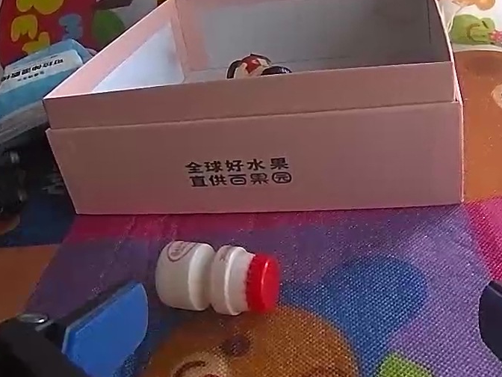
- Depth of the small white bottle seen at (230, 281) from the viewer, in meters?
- Roughly 0.193 m
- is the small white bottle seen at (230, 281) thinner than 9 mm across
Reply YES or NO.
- NO
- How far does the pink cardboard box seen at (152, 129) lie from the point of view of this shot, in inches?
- Roughly 9.6 in
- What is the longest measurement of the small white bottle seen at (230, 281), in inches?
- Roughly 1.8 in
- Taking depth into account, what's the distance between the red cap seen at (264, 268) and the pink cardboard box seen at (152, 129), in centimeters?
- Roughly 9.0 cm
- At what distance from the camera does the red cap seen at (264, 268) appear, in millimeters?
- Roughly 196 mm
